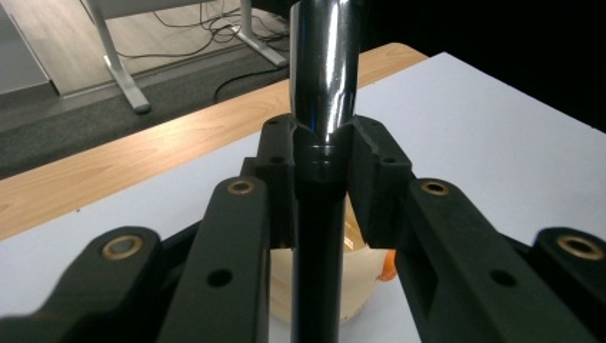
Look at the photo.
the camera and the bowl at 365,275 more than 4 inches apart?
yep
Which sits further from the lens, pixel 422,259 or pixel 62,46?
I think pixel 62,46.
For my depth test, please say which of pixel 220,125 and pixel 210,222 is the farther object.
pixel 220,125
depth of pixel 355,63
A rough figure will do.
Roughly 4 inches.
